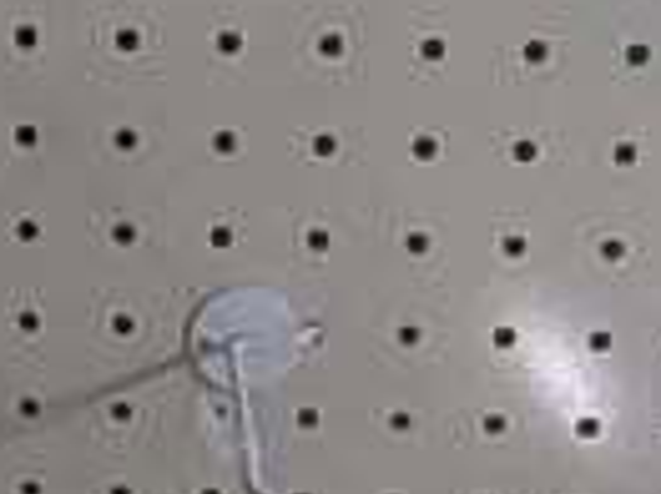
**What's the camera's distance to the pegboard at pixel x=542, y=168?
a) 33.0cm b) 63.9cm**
a)

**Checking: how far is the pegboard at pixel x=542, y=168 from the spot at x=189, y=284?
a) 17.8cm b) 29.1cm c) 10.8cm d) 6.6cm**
c)

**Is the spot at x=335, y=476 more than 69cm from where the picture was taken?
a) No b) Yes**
a)

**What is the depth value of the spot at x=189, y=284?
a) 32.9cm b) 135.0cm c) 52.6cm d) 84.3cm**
a)

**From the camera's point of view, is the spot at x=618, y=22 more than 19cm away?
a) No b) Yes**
b)

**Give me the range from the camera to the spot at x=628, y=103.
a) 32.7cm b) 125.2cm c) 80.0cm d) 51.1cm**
a)

